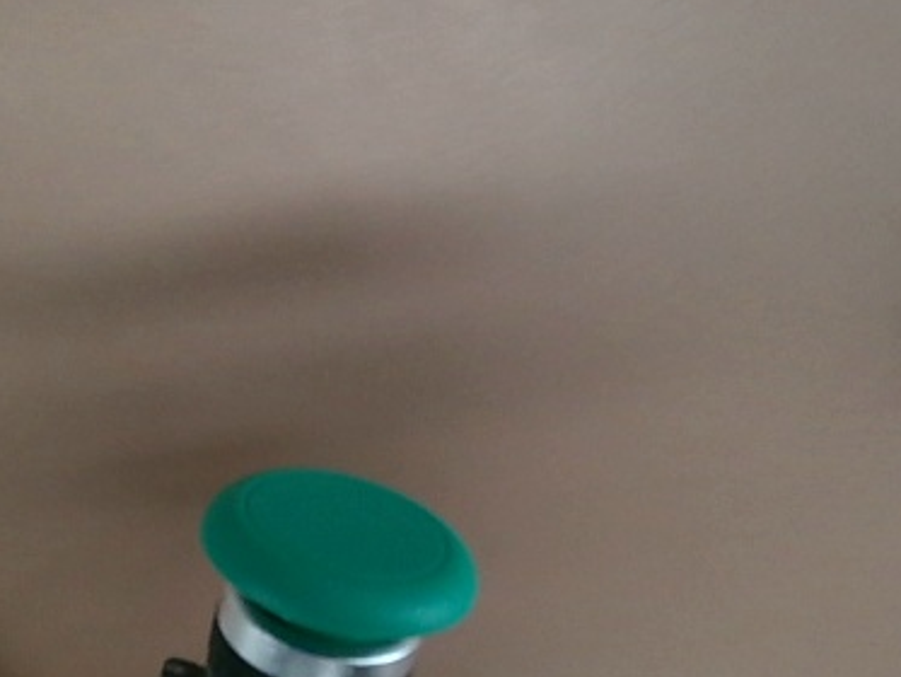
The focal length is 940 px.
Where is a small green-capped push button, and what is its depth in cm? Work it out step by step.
Position in the image: (336, 554)
Endpoints: (205, 514), (471, 602)
Size in the image = sqrt((471 - 205)^2 + (602 - 514)^2) = 280 px
Actual size ≈ 3.9 cm
Distance from the camera = focal length * actual size / size in the image = 940 * 3.9 / 280 = 13.1 cm
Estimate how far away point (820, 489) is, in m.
0.390
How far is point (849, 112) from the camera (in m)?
0.345
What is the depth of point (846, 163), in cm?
35.1
